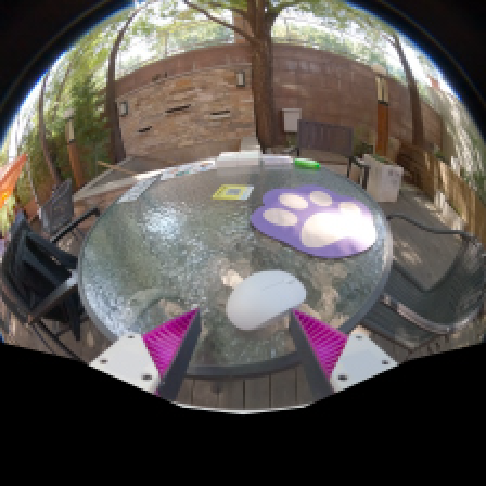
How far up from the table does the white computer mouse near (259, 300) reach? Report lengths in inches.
~1.3 inches
